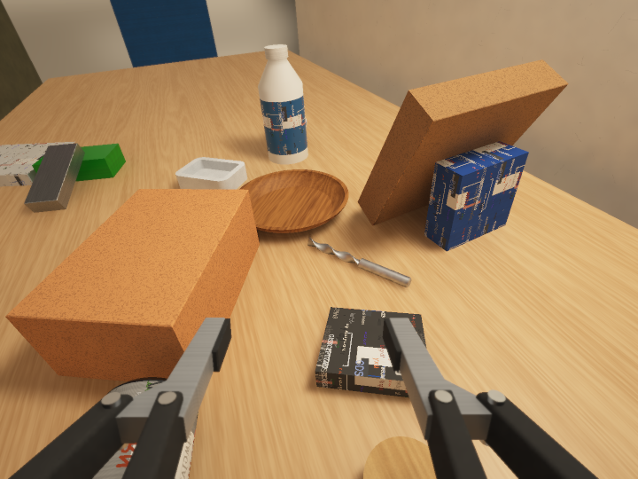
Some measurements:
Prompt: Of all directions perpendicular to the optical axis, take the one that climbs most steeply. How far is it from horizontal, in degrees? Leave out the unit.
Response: 53

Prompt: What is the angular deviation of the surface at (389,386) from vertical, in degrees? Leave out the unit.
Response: 0

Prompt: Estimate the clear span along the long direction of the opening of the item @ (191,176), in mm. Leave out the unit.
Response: 66

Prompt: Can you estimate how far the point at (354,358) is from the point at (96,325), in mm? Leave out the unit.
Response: 165

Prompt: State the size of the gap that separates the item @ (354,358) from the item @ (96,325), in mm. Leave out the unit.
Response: 80

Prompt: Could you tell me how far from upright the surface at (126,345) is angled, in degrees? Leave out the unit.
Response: 0

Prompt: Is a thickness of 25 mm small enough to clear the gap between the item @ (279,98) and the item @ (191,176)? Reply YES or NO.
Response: YES

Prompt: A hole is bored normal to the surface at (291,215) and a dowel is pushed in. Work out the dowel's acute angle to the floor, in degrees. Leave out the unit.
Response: 90

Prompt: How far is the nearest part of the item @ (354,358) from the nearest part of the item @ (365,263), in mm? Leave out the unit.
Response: 27

